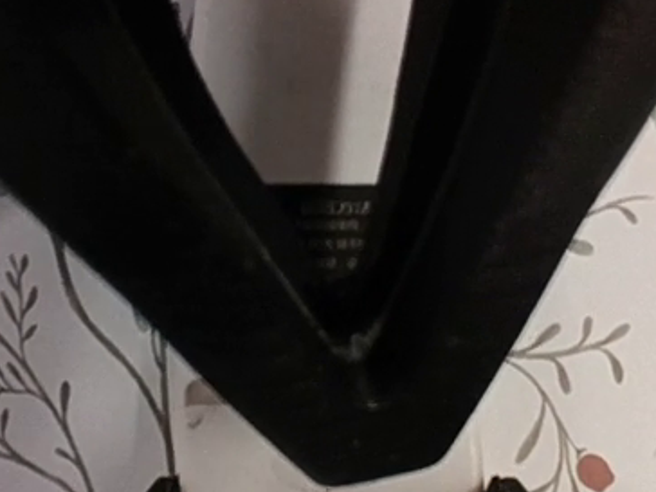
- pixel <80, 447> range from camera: 117 millimeters
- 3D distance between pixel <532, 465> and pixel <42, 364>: 104 millimeters
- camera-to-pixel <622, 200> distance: 124 millimeters
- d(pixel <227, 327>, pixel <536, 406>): 92 millimeters
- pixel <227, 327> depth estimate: 48 millimeters
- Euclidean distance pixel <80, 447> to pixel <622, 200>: 127 millimeters
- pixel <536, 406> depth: 120 millimeters
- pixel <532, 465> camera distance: 119 millimeters
